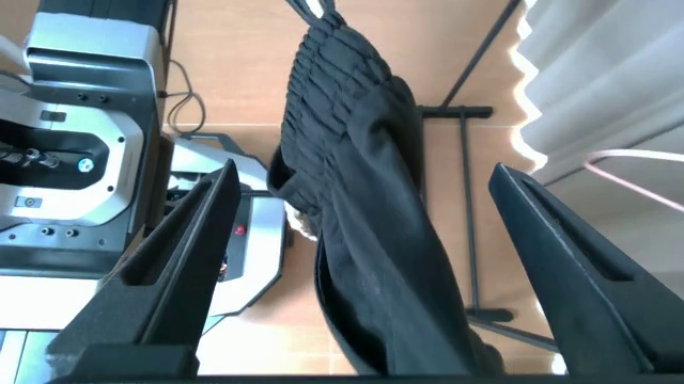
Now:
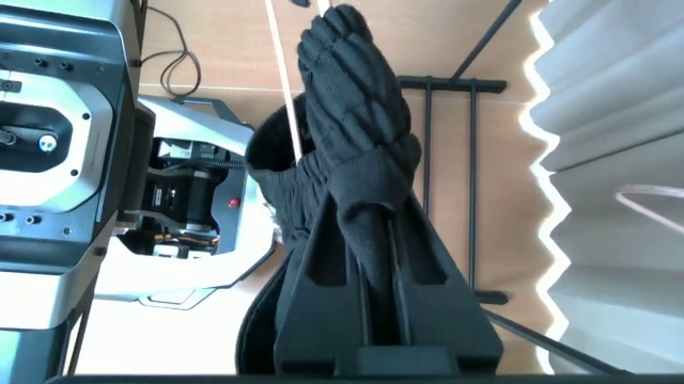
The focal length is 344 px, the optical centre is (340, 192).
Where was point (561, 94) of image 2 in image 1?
[547, 115]
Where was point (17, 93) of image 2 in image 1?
[62, 122]
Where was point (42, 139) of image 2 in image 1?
[81, 161]
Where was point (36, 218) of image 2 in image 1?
[75, 231]
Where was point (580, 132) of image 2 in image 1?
[565, 150]
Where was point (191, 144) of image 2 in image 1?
[199, 176]
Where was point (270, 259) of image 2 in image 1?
[278, 284]
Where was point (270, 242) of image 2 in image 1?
[277, 267]
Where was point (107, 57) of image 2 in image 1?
[138, 89]
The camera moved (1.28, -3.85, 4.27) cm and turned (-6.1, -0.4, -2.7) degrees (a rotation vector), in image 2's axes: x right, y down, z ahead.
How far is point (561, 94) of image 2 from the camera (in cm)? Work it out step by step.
In image 1: (547, 115)
Lens distortion: small
Corrected for the turn = (547, 115) rotated by (6.1, 0.4, 2.7) degrees = (561, 85)
Shift in y = 85 - 94 = -9 px, too small to triangulate
Depth by eye ≈ 119.7 cm
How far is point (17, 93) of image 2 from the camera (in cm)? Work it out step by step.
In image 1: (62, 122)
Lens distortion: too large to triangulate
Depth by eye ≈ 35.5 cm
